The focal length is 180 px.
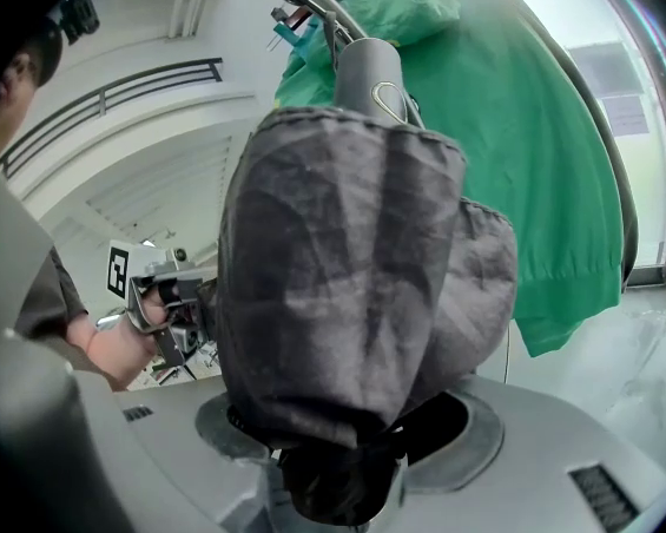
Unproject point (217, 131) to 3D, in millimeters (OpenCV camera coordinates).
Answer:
(-1250, -1444, 1492)

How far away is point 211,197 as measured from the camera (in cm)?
273.9

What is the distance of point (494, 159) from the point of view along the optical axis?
0.150 m

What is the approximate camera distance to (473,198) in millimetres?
187

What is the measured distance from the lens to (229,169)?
255.1 cm

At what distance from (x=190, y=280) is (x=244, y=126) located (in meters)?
2.363

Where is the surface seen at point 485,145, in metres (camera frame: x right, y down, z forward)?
(0.181, -0.152, 0.150)

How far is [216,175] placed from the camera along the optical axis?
2614mm

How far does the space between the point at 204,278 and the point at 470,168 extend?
1.065 ft

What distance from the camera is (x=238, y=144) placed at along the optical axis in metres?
2.026

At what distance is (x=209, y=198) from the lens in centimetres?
267.5

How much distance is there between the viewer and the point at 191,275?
0.473 feet
